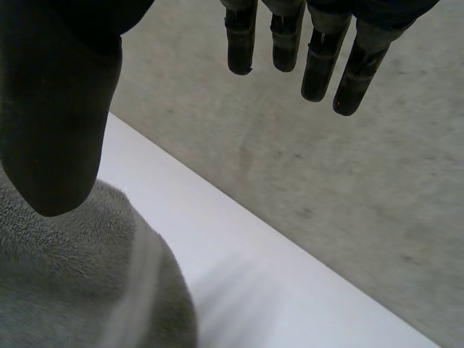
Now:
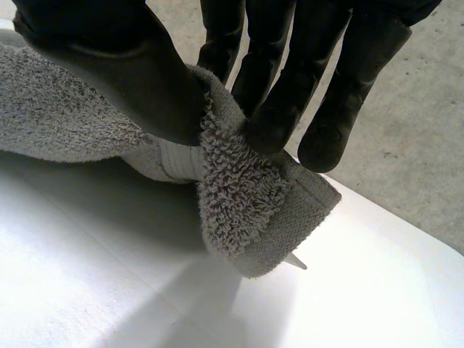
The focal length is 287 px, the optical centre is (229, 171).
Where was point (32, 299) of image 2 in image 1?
out of view
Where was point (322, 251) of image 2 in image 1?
out of view
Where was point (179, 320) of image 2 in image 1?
out of view
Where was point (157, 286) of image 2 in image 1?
out of view
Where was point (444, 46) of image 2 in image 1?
out of view
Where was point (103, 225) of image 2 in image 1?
out of view
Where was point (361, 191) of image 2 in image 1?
[376, 295]
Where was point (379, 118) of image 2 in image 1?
[399, 218]
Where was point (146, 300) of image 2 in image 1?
out of view
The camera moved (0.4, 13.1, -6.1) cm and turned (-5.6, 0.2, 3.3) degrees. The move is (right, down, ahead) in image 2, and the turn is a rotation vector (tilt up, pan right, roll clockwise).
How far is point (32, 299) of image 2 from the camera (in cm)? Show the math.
Match in image 1: out of view, so can't triangulate
Depth by eye ≈ 17.1 cm
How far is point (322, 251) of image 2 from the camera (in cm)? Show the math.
Match in image 1: out of view, so can't triangulate
Depth by eye ≈ 36.2 cm
